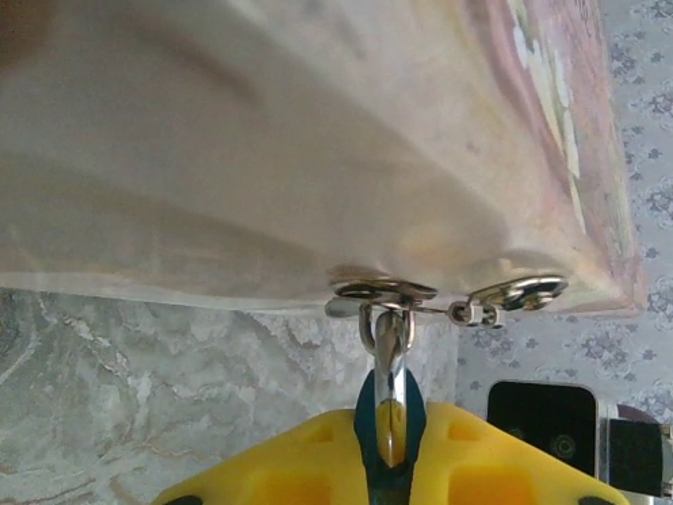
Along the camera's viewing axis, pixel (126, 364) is 168 mm out.
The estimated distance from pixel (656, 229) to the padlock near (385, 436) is 622 mm.
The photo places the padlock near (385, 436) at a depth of 77 mm.
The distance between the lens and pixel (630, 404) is 579 mm.
